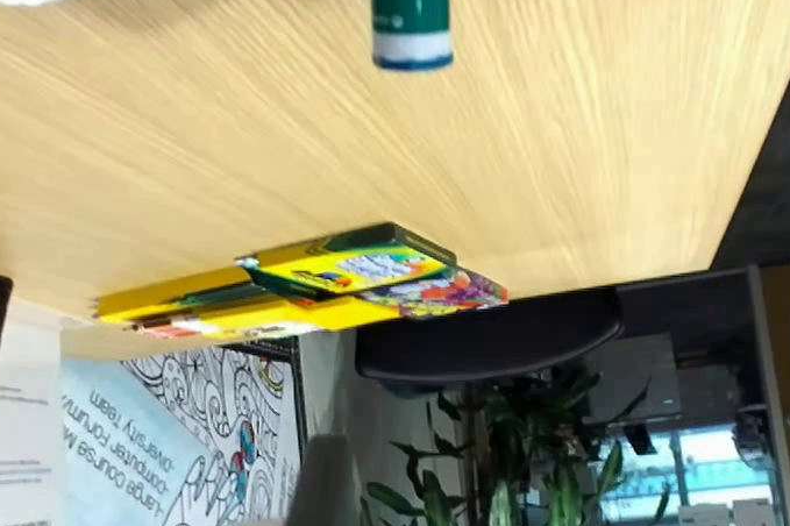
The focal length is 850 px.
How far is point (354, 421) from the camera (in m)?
2.57
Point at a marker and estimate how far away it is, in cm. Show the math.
Pixel: (410, 9)
Opposite edges: (371, 12), (449, 10)
Apparent size = sqrt((449 - 371)^2 + (12 - 10)^2) = 78 px
Real size ≈ 1.8 cm
Distance from the camera = focal length * real size / apparent size = 850 * 1.8 / 78 = 19.6 cm
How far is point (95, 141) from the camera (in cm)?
50.4
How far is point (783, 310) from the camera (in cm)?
464.2
